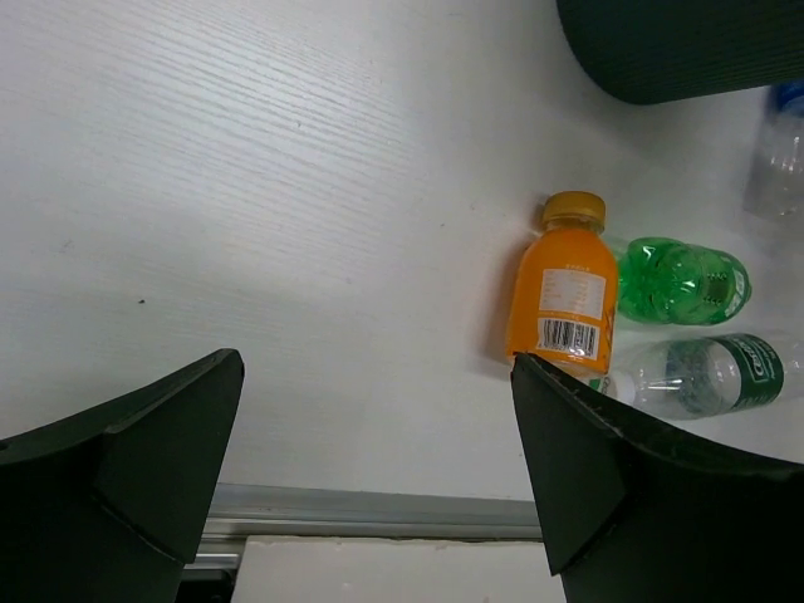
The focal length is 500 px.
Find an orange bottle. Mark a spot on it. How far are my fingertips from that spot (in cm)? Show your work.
Where the fingertips would meet: at (374, 361), depth ≈ 14.9 cm
Orange bottle: at (565, 294), depth ≈ 29.2 cm
Forward = object depth - fingertip depth = 29.2 - 14.9 = 14.3 cm
Right of the fingertips ≈ 10.8 cm
Down from the fingertips ≈ -2.4 cm
Total distance = sqrt(forward^2 + right^2 + down^2) = sqrt(14.3^2 + 10.8^2 + (-2.4)^2) = 18.1 cm
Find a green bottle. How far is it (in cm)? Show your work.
Pixel: (673, 282)
Opposite edges: (682, 323), (685, 244)
Apparent span = sqrt((685 - 682)^2 + (323 - 244)^2) = 79 px
True span ≈ 5.4 cm
Distance = focal length * true span / apparent span = 500 * 5.4 / 79 = 34.2 cm
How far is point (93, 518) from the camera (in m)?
0.079
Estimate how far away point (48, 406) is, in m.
0.244
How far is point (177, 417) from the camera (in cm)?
10.8
